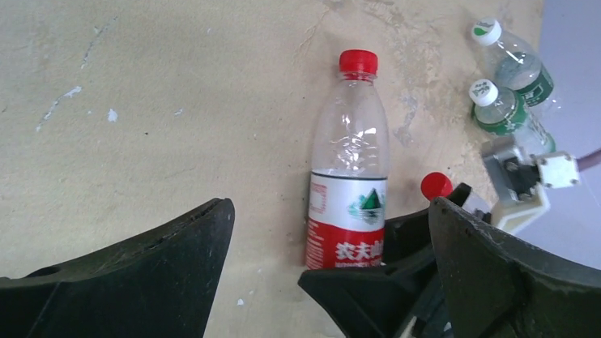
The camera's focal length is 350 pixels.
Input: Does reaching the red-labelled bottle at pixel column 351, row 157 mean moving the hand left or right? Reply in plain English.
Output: That's right.
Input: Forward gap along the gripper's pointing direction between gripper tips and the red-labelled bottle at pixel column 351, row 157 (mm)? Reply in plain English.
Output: 96 millimeters along the approach axis.
